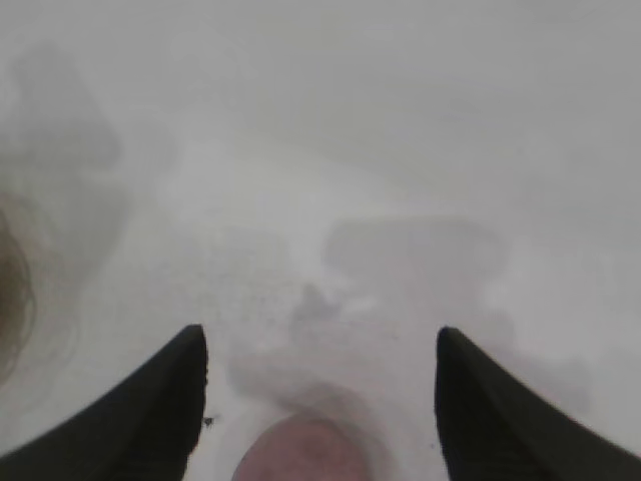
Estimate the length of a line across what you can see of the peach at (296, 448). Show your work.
True size ≈ 5.1 cm
Edge pixels: (249, 448), (363, 448)
Apparent size = 363 − 249 = 114 px
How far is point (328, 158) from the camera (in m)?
0.253
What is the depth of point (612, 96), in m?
0.234
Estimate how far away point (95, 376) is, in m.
0.260
